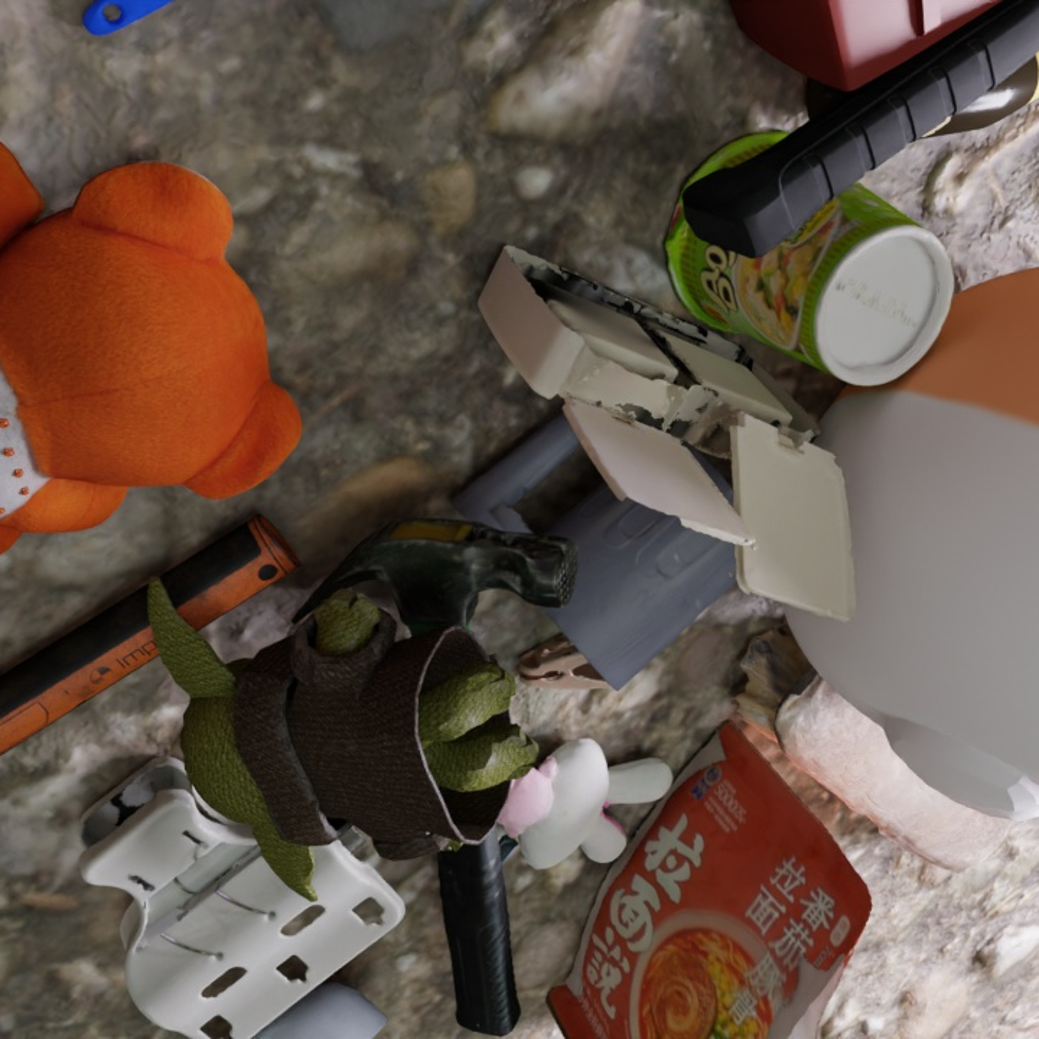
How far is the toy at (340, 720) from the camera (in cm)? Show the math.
Edges: (180, 745), (537, 745)
True size parallel to the image plane ≈ 15.3 cm
Apparent size = 537 − 180 = 357 px
Focal length ≈ 1320 px
Distance = focal length × true size ÷ apparent size = 1320 × 15.3 ÷ 357 = 56.6 cm
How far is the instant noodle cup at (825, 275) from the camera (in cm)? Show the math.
Edges: (683, 186), (929, 348)
True size parallel to the image plane ≈ 13.2 cm
Apparent size = √((929 − 683)² + (348 − 186)²) = 295 px
Distance = focal length × true size ÷ apparent size = 1320 × 13.2 ÷ 295 = 59.1 cm
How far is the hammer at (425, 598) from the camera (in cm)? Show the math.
Edges: (526, 535), (464, 1028)
True size parallel to the image plane ≈ 24.5 cm
Apparent size = √((526 − 464)² + (1028 − 535)²) = 497 px
Distance = focal length × true size ÷ apparent size = 1320 × 24.5 ÷ 497 = 65.1 cm
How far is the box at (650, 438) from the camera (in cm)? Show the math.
Edges: (479, 293), (855, 571)
True size parallel to the image plane ≈ 19.5 cm
Apparent size = √((855 − 479)² + (571 − 293)²) = 468 px
Distance = focal length × true size ÷ apparent size = 1320 × 19.5 ÷ 468 = 55.0 cm
